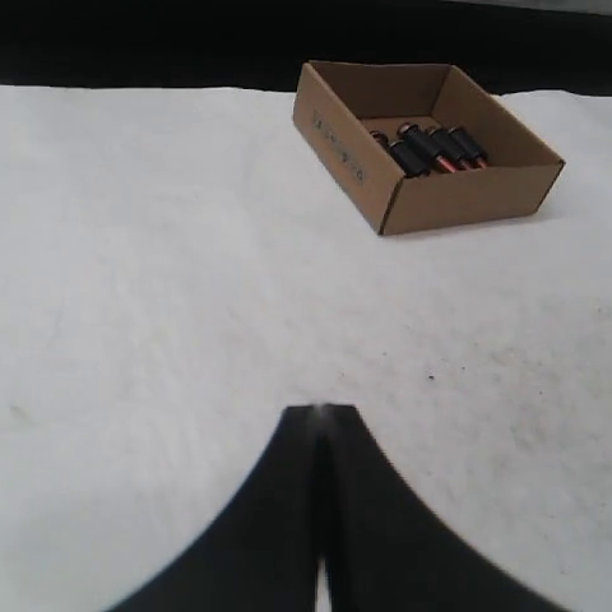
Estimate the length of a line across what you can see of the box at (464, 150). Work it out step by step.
Actual size ≈ 18.1 cm
Edge pixels: (312, 147), (556, 153)
Size in pixels = √((556 − 312)² + (153 − 147)²) = 244 px
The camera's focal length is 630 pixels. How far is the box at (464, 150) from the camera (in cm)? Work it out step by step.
Depth = focal length × actual size ÷ size in pixels = 630 × 18.1 ÷ 244 = 46.7 cm
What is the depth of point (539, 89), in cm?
66.4
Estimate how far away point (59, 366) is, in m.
0.289
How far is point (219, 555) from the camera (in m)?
0.071
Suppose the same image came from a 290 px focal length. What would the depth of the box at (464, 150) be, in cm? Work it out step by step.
Depth = focal length × actual size ÷ size in pixels = 290 × 18.1 ÷ 244 = 21.5 cm
